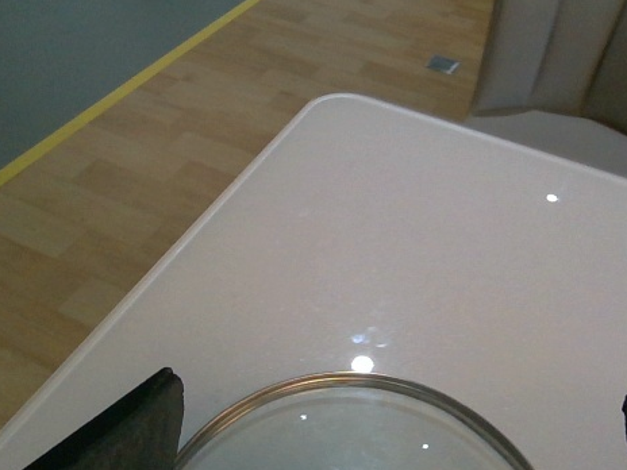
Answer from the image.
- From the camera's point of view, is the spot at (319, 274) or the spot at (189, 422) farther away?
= spot at (319, 274)
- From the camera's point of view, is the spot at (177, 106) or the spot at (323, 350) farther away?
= spot at (177, 106)
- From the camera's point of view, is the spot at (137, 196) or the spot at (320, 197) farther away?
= spot at (137, 196)
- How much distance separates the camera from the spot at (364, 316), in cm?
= 39.3
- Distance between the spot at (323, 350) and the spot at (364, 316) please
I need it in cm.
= 4.3
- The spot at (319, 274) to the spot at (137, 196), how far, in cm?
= 128.5
